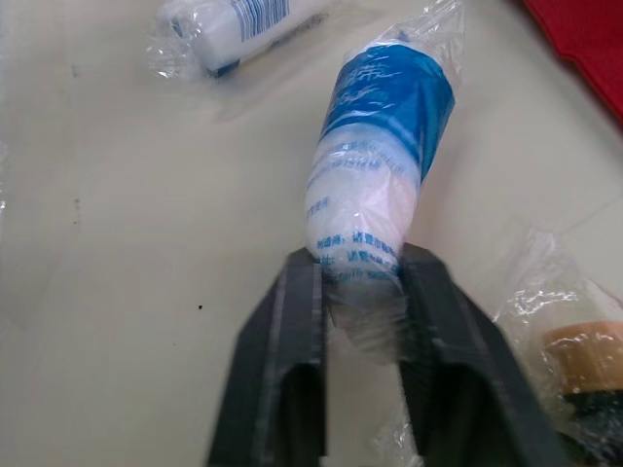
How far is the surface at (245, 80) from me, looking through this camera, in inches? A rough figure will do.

6 inches

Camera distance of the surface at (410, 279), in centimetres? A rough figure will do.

8 centimetres

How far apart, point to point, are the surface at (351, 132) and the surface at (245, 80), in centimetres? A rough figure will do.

7 centimetres

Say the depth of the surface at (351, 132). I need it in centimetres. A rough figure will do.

10 centimetres

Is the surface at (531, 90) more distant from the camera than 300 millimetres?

no

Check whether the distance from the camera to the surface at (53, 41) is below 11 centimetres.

no

